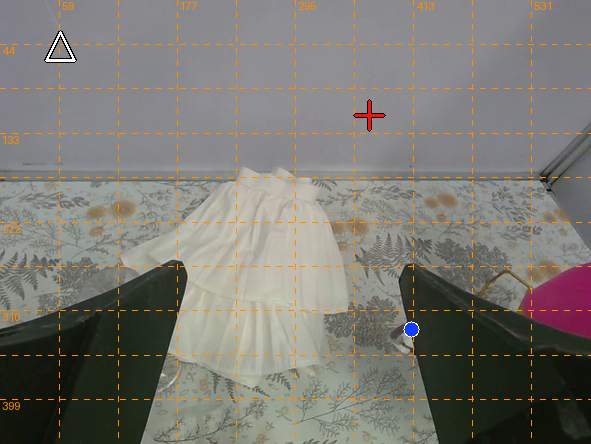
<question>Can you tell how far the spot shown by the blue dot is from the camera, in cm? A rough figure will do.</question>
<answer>14 cm</answer>
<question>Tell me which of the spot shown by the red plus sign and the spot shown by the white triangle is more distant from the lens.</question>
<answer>the spot shown by the red plus sign</answer>
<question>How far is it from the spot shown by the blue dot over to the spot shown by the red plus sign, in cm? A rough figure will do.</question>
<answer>56 cm</answer>
